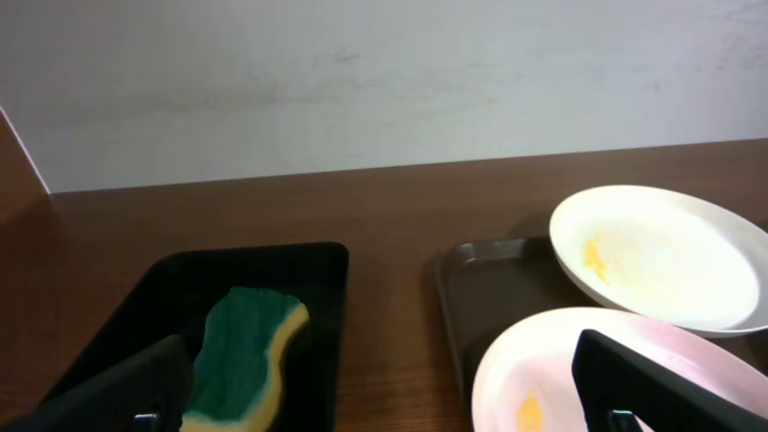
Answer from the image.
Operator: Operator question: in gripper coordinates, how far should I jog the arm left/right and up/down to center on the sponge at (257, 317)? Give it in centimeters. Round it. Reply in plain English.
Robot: In the end effector's frame, pointing the fingers straight at the sponge at (257, 317) calls for a shift of 10 centimeters left and 13 centimeters down.
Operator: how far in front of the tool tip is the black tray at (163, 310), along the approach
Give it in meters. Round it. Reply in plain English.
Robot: The fingertips would draw even with the black tray at (163, 310) after a forward move of 0.21 meters.
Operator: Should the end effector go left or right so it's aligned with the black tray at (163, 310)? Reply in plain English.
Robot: In this image, the black tray at (163, 310) sits on the gripper's left.
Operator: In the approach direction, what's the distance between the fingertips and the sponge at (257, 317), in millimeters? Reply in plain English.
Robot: The forward offset of the sponge at (257, 317) from the gripper's fingertips along the gripper's pointing direction is 164 millimeters.
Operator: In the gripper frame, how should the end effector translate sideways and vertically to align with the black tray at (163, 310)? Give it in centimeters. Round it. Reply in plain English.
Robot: Aligning the claw with the black tray at (163, 310) in the end effector's frame takes 20 centimeters left and 16 centimeters down.
